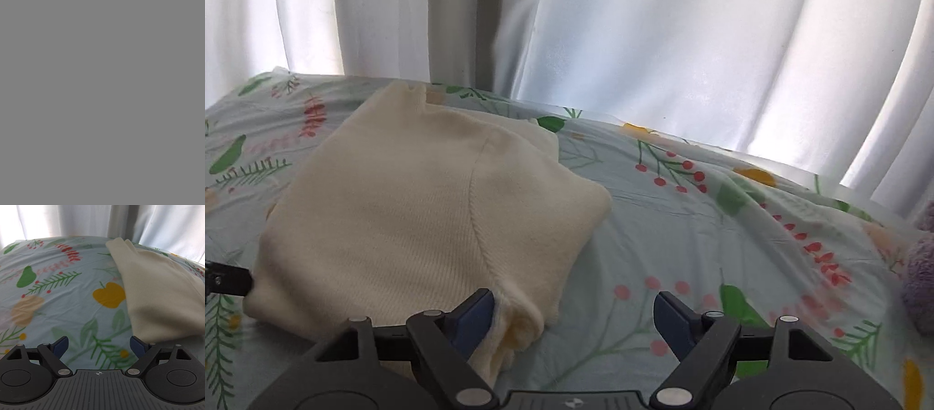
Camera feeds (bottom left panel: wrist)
| the cream knitted garment at x=161, y=293 range from camera | 18 centimeters |
| range to the point at x=153, y=341 | 16 centimeters |
| the point at x=115, y=228 or the point at x=89, y=211 farther away | The point at x=115, y=228 |
| camera-to-point at x=119, y=343 distance | 18 centimeters |
